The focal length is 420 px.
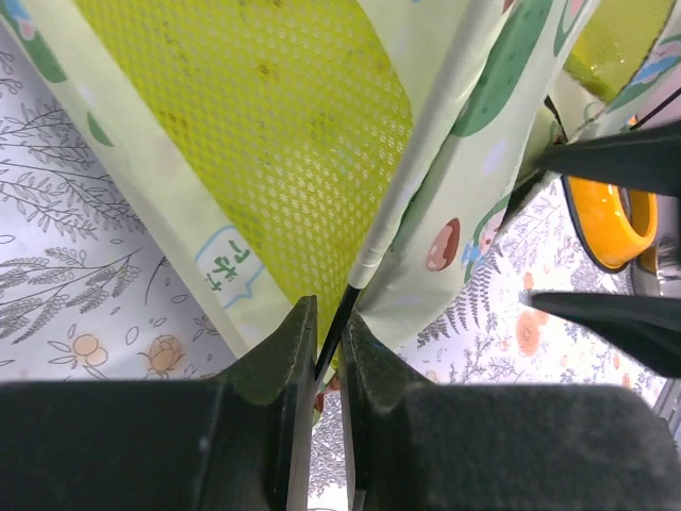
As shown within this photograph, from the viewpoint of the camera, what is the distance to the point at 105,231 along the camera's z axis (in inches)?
8.48

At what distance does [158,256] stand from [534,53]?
0.200 metres

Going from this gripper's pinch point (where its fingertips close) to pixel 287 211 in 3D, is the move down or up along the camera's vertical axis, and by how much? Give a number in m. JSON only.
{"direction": "up", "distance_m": 0.036}

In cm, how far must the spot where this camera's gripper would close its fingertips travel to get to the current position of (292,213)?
3.7

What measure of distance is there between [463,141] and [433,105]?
0.039ft

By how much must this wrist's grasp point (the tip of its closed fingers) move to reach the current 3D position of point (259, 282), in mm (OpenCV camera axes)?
(-27, -9, 12)

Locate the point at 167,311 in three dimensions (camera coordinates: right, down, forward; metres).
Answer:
(-0.091, 0.029, 0.229)

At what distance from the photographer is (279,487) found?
68mm

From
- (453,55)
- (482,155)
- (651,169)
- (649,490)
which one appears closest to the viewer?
(649,490)

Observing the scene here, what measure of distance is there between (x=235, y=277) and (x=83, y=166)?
112 millimetres

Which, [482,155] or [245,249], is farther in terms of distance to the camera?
[245,249]

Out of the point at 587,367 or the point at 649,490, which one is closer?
the point at 649,490

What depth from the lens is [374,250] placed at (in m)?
0.116

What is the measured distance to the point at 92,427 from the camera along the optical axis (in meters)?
0.032

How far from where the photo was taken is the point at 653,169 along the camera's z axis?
0.595ft

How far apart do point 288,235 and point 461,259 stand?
2.41 inches

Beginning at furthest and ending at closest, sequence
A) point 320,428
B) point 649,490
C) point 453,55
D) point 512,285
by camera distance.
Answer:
point 512,285
point 320,428
point 453,55
point 649,490

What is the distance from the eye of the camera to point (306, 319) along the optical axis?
0.121m

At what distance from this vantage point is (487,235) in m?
0.143

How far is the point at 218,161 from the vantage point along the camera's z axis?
6.03 inches

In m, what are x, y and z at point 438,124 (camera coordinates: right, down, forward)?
(0.023, -0.030, 0.091)

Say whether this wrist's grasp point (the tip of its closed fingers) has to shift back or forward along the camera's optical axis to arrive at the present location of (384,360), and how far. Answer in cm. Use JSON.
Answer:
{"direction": "back", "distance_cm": 6.0}

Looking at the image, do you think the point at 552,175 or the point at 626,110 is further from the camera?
the point at 552,175

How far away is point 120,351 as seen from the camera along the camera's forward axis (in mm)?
213

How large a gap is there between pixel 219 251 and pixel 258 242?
0.052 ft

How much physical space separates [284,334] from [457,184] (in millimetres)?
59

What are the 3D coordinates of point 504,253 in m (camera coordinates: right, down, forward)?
(0.178, -0.006, 0.428)
